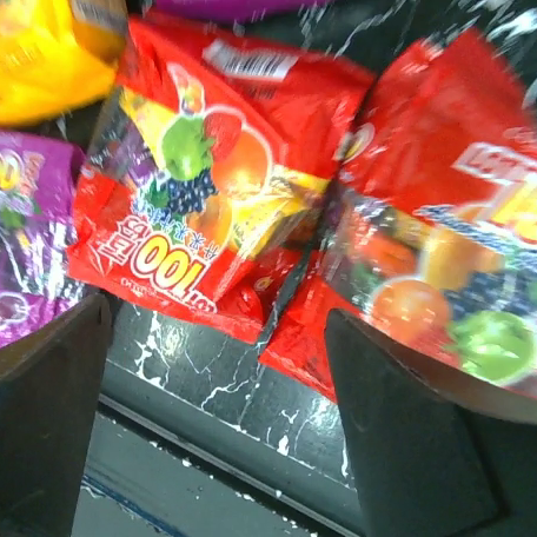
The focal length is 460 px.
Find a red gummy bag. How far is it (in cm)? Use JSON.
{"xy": [209, 171], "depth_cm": 24.0}
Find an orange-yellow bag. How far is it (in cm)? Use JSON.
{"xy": [22, 47], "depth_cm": 24.9}
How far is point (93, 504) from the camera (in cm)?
36.6
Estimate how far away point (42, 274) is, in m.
0.301
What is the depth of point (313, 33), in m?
0.270
